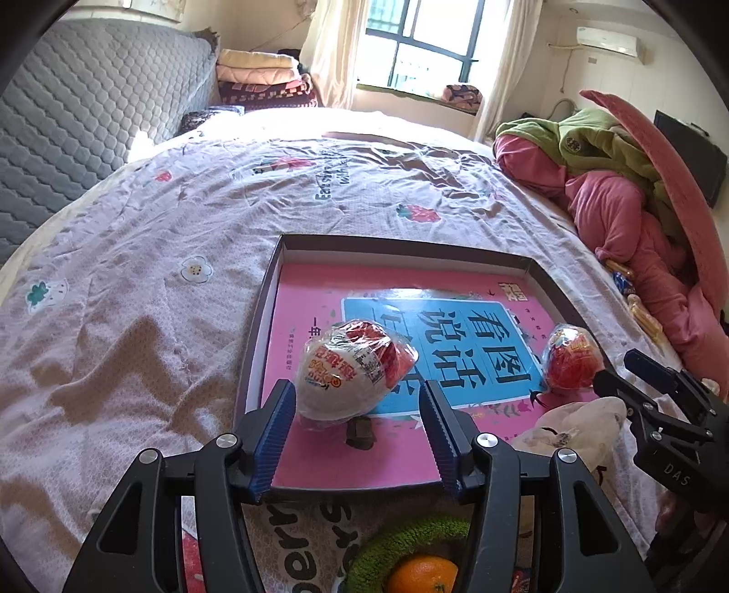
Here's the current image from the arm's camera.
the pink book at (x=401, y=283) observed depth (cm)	27.4
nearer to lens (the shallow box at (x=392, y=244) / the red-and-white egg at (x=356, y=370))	red-and-white egg
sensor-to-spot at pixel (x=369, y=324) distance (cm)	16.2
